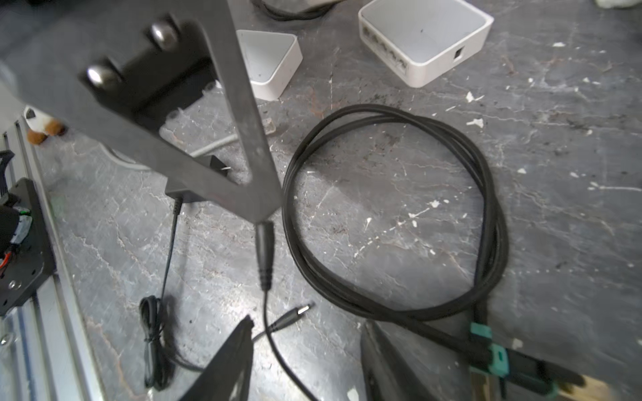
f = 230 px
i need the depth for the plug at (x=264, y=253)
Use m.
Roughly 0.093 m.

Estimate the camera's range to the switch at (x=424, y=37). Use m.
Roughly 0.192 m.

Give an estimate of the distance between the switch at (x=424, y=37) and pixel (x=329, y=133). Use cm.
Roughly 11.0 cm.

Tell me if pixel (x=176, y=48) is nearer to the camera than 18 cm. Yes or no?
Yes.

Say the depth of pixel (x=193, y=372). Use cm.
Roughly 17.2 cm.

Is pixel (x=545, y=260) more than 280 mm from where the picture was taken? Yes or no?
No.

